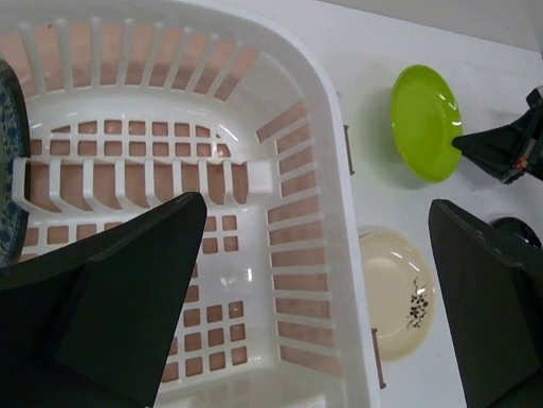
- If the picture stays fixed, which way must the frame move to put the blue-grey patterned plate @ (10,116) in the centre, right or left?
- Left.
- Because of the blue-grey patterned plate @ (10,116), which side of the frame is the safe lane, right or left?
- Right.
